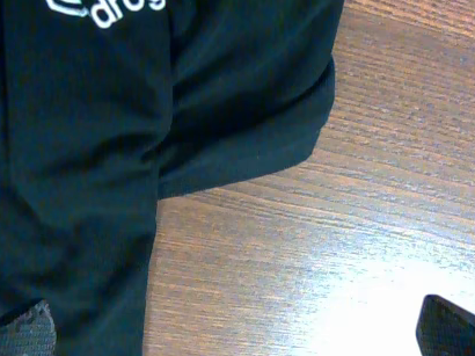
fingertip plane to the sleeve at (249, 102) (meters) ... 0.09
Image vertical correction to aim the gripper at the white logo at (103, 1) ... up
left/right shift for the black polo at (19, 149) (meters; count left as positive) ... 0.09
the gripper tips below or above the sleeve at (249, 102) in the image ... below
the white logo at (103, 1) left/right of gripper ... left
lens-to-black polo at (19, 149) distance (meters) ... 0.15
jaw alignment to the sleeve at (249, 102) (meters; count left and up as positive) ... [-0.01, 0.03]
